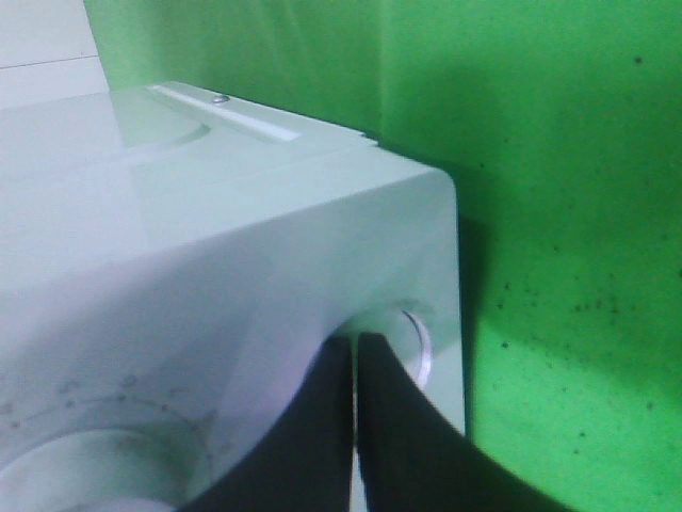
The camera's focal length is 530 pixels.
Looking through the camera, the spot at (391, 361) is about 10.2 centimeters away.
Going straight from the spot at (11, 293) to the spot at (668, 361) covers 11.9 centimeters.
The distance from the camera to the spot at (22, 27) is 68.0 centimeters.
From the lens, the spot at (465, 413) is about 15.9 centimeters away.
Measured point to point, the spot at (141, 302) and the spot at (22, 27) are 74.4 centimeters apart.
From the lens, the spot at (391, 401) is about 8.8 centimeters away.
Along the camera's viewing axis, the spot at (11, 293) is 8.6 centimeters out.
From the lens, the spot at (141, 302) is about 9.5 centimeters away.
